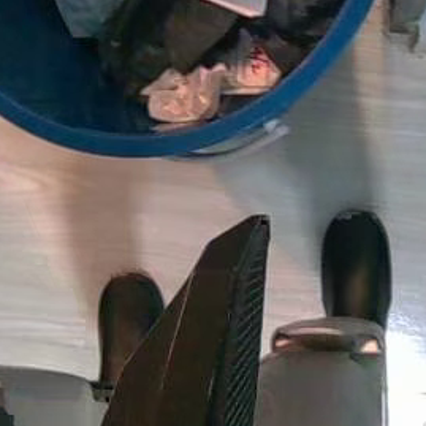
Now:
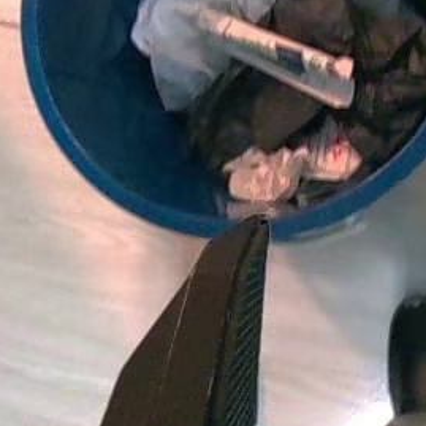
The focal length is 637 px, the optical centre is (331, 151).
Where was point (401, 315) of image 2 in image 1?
[333, 231]
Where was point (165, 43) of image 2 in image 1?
out of view
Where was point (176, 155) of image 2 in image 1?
[89, 84]
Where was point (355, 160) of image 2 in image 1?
[274, 72]
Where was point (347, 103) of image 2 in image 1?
[260, 13]
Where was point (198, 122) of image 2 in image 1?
[109, 47]
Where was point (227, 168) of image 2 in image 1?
[145, 92]
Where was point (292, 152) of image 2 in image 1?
[209, 70]
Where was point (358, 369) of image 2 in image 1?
[299, 285]
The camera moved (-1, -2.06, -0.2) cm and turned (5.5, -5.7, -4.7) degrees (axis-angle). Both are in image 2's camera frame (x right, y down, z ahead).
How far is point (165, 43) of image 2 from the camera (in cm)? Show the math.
Match in image 1: out of view, so can't triangulate
Estimated depth ≈ 50.2 cm
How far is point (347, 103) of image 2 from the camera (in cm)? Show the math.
Match in image 1: (260, 13)
Lens distortion: small
With the camera's turn undone = (260, 13) rotated by (-5.5, 5.7, 4.7) degrees = (333, 74)
Shift in y = 74 - 103 = -29 px
Pixels from centre = 74 - 151 = -77 px
Depth = (focal length * move down - pixels from centre * move ahead) / shift = (637 * (-2.06) - (-77) * (-0.2)) / (-29) = (-1312.22 - 15.4) / (-29) = -1327.62 / (-29) = 45.8 cm
